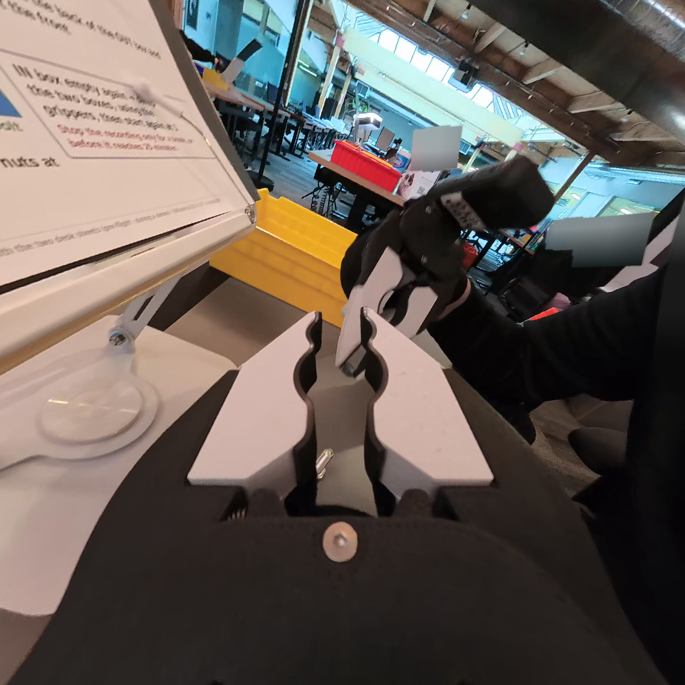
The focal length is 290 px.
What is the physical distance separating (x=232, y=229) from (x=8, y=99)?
103 millimetres

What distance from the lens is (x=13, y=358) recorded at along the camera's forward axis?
89mm

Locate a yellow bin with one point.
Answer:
[293,255]

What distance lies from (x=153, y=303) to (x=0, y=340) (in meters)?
0.193

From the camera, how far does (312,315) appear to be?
0.416 ft

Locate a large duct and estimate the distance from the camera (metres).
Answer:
(556,40), 2.974 metres

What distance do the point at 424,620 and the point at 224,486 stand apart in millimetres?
43

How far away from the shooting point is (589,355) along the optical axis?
392 millimetres

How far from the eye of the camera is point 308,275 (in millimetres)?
444

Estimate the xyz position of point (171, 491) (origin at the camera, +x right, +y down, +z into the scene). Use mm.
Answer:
(-36, 31, 60)

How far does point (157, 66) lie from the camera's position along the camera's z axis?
0.640ft

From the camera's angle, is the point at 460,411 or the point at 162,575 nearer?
the point at 162,575

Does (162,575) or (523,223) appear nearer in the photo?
(162,575)

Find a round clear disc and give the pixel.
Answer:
(92, 411)

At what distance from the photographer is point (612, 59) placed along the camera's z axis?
9.730 feet

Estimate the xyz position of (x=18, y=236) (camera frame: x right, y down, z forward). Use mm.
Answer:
(-116, -38, 103)

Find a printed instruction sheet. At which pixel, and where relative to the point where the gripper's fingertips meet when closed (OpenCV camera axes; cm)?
[92, 122], offset (-12.3, -9.3, -1.0)

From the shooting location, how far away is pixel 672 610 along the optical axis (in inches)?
10.33

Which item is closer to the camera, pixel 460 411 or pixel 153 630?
pixel 153 630

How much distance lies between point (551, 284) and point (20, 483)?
2824mm

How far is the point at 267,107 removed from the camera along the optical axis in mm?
3362

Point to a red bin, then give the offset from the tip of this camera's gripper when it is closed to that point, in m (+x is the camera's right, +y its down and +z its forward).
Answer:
(365, 163), offset (0.127, -0.989, 1.458)
